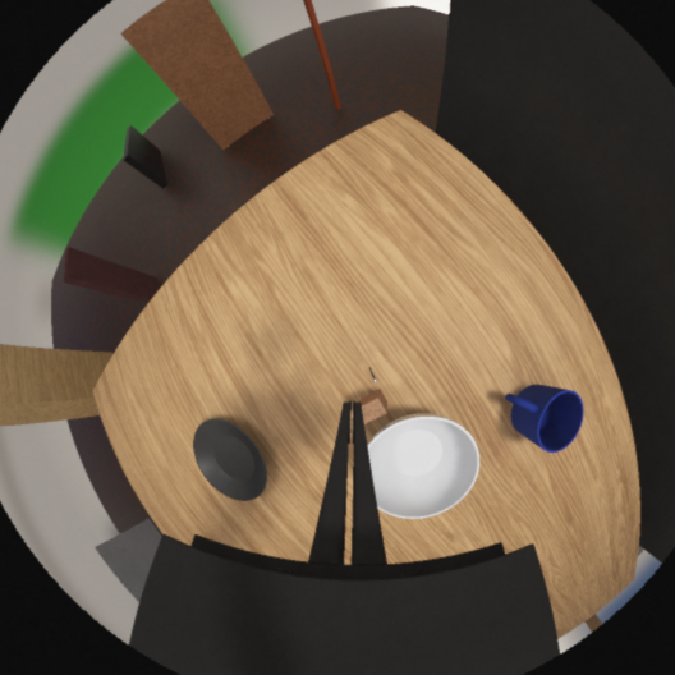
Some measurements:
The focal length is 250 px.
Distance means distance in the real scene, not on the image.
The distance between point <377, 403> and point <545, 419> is 0.27 m.
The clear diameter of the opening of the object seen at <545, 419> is 0.08 m.
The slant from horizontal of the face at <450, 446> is 40 deg.
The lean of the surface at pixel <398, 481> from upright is 51 deg.
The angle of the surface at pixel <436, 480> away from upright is 48 deg.
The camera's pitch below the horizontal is 78 deg.
